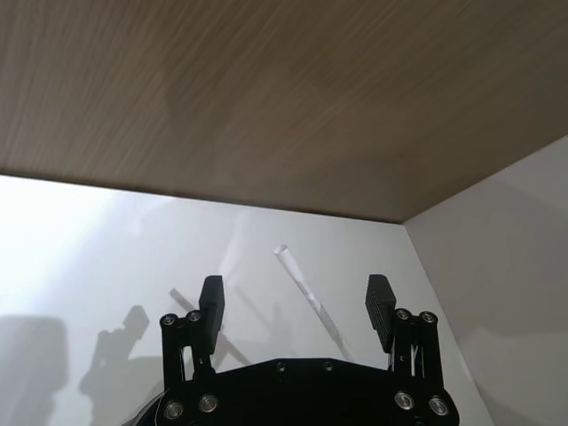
> For this image, determine the depth of the spot at (151,74). Reply in plain English.
About 236 mm.
> From where this photo was taken, how far away is the spot at (203,328)? Reply in plain English.
That's 154 mm.
> What's the range from the camera to the spot at (521,240)? Reply in plain English.
It's 572 mm away.
> What's the depth to the spot at (432,79)? Reply in plain English.
323 mm.
> Which sits in front relative to the camera, the spot at (566,127) or the spot at (426,295)? Reply in plain English.
The spot at (566,127) sits closer.
> i need the depth for the spot at (500,325)
Reply in plain English.
Its depth is about 586 mm.
> Calculate the distance from the spot at (500,325) to the spot at (566,127). Reply in plain English.
Roughly 329 mm in a straight line.
